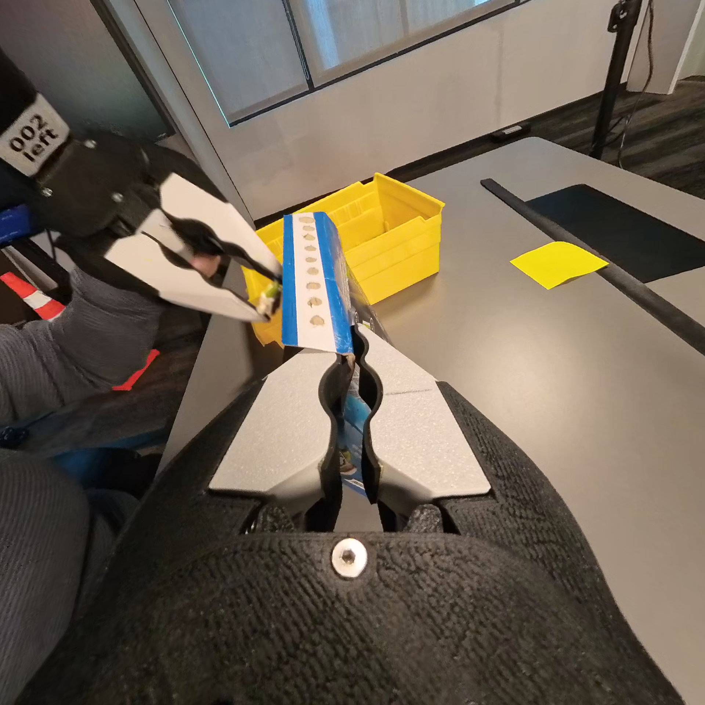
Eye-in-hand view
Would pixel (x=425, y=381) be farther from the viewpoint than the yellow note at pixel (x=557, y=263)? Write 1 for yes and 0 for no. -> 0
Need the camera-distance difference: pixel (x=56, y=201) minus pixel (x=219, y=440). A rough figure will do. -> 101 mm.
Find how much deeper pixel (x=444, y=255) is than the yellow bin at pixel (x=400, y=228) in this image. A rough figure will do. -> 105 mm.
